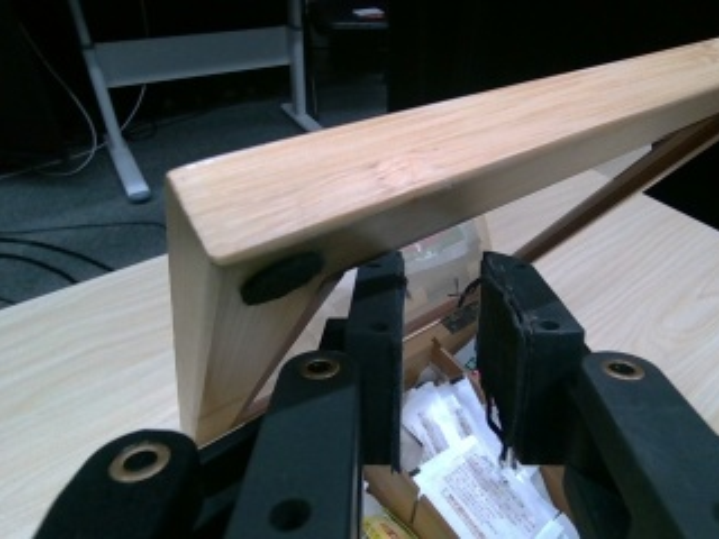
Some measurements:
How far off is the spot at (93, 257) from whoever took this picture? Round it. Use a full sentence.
The estimated depth of the spot at (93, 257) from the camera is 1.5 meters.
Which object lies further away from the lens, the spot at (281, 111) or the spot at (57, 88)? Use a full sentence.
Of the spot at (281, 111) and the spot at (57, 88), the one farther from the camera is the spot at (281, 111).
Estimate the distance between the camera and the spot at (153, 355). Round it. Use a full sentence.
The estimated depth of the spot at (153, 355) from the camera is 0.4 meters.
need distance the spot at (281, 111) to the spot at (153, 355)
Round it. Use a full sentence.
Taking depth into account, the spot at (281, 111) and the spot at (153, 355) are 2.2 meters apart.
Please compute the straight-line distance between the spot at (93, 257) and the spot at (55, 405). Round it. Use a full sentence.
A string stretched from the spot at (93, 257) to the spot at (55, 405) would measure 1.3 meters.
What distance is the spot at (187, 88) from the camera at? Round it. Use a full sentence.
The distance from the camera to the spot at (187, 88) is 2.3 meters.
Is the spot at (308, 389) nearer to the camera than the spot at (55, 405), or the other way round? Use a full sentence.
Between the spot at (55, 405) and the spot at (308, 389), the one more in the foreground is the spot at (308, 389).
